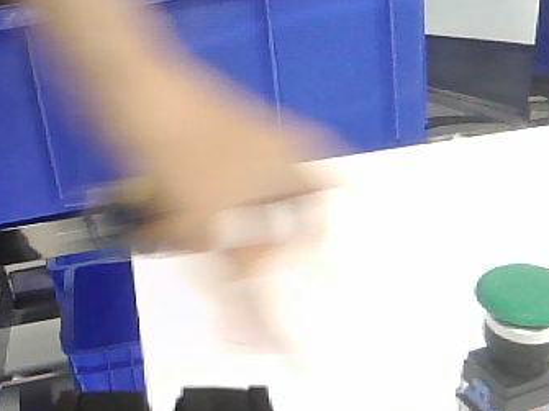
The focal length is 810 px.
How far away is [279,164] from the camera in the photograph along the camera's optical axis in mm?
378

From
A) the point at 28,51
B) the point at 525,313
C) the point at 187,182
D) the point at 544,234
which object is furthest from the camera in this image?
the point at 28,51

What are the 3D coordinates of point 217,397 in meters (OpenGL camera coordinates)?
(-0.007, -0.025, -0.105)

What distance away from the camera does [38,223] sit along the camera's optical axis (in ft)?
2.175

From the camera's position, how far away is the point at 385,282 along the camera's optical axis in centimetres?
46.7

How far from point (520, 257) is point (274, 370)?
168 mm

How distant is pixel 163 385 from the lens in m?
0.399

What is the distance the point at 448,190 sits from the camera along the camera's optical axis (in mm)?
561

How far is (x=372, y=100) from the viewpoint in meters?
0.700

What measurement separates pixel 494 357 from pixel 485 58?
684 millimetres

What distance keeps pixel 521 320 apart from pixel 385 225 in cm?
21.5

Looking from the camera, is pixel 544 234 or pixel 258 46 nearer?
pixel 544 234

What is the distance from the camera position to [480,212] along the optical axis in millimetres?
534

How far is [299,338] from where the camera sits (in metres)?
0.424

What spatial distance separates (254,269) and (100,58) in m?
0.124

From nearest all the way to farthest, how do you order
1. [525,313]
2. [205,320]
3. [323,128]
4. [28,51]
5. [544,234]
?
1. [525,313]
2. [205,320]
3. [544,234]
4. [28,51]
5. [323,128]

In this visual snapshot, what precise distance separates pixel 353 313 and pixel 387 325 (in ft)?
0.065

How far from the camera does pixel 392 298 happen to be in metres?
0.453

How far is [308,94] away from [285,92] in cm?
1.9

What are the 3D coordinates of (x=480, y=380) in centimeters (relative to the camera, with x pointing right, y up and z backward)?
(8.1, -7.0, -33.4)

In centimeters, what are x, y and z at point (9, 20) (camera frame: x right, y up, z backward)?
(-19.9, 14.0, -59.9)

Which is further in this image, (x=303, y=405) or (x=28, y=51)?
(x=28, y=51)

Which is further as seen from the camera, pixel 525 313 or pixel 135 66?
pixel 135 66
